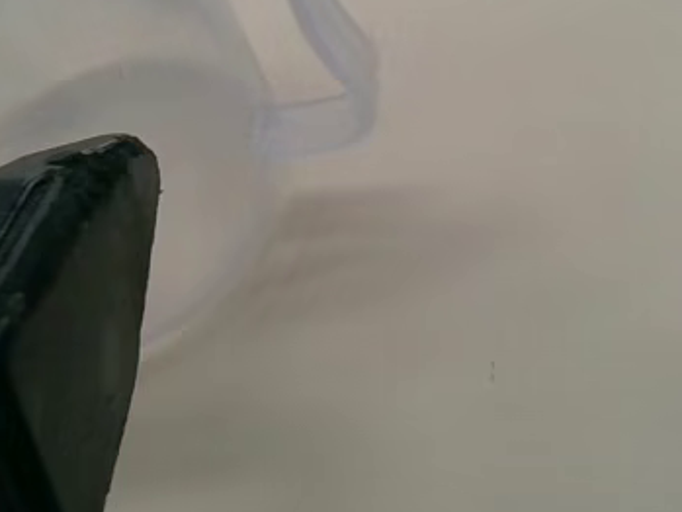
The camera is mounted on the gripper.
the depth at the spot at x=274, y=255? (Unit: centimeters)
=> roughly 17.0 centimeters
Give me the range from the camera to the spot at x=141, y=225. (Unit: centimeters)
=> roughly 9.1 centimeters
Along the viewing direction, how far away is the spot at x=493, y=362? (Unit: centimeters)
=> roughly 13.7 centimeters
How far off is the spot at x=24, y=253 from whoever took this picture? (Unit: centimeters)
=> roughly 6.4 centimeters
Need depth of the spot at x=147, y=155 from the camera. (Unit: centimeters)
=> roughly 9.5 centimeters
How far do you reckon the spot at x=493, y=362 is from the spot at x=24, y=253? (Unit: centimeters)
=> roughly 9.2 centimeters
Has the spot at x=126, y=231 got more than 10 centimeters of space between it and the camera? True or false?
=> false
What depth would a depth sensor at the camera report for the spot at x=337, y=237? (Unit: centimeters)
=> roughly 17.0 centimeters
